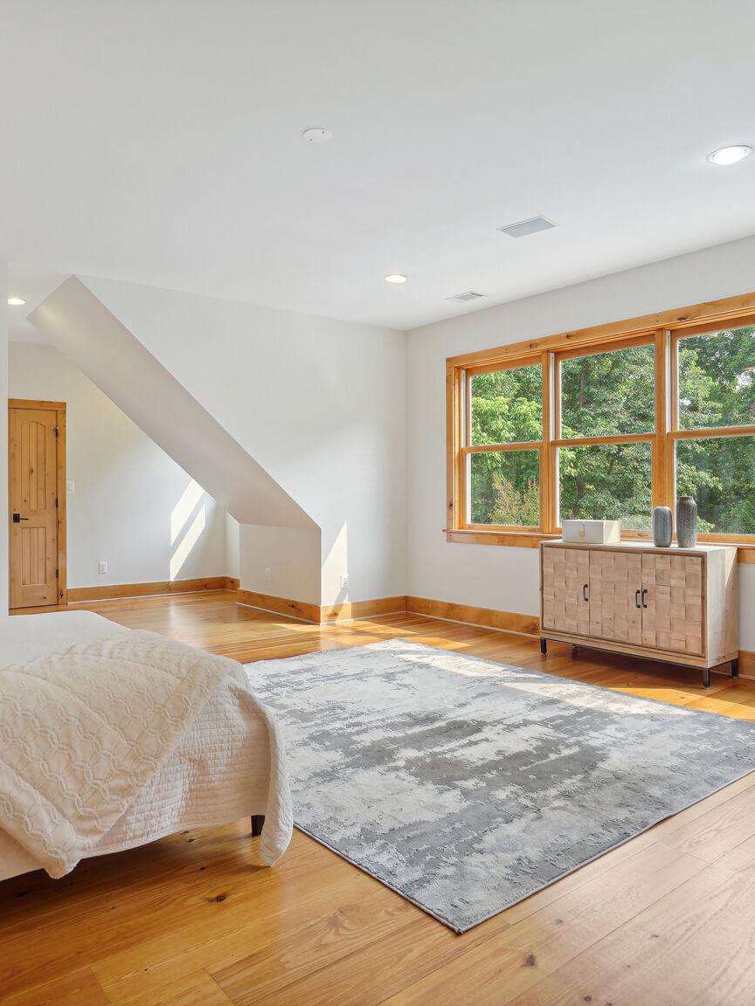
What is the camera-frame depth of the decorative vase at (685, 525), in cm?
428.8
